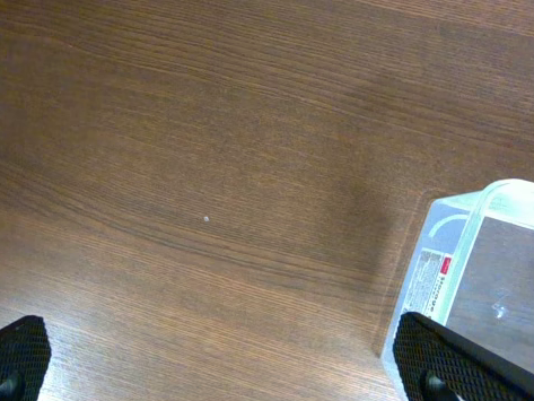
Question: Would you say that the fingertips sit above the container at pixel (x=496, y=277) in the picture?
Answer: No

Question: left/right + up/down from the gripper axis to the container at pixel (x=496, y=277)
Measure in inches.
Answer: Right: 9.6 inches; down: 5.1 inches

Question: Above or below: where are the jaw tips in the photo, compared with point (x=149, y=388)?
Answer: Above

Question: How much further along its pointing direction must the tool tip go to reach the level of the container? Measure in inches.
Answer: 7.6 inches

